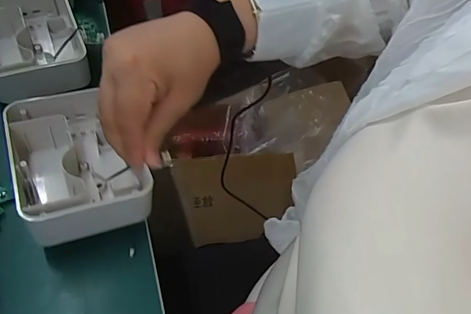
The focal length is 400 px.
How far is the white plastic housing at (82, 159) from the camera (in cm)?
34.3
